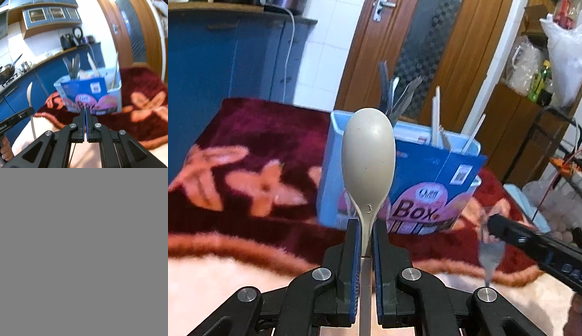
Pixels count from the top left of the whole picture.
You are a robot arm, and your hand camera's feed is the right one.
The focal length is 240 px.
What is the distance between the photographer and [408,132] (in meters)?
0.28

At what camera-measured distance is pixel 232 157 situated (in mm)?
287

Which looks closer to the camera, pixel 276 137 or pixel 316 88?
pixel 276 137

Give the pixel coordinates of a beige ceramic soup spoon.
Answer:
(368, 154)

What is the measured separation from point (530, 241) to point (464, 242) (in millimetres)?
148

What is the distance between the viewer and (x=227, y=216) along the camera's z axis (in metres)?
0.21

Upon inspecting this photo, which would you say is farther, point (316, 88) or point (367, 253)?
point (316, 88)

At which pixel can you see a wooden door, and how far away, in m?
[433,13], 1.200 m

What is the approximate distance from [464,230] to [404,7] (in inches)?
53.07

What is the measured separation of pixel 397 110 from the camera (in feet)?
0.82

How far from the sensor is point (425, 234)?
286 millimetres

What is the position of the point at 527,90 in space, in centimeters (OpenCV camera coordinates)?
(82.3, -41.1, 106.9)

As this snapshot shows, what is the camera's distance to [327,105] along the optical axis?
156.8 cm

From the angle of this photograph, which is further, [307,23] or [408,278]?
[307,23]

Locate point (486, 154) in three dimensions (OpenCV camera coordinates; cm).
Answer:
(60.0, -7.3, 121.5)

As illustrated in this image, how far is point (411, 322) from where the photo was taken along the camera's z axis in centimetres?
6.7

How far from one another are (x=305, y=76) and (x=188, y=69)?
3.393ft

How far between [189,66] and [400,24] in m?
1.16

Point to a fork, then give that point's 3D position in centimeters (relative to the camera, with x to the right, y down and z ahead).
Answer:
(489,244), at (10.5, 7.0, 19.5)

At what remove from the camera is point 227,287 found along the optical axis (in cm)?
15.4

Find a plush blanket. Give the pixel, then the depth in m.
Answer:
(225, 169), 0.261 m
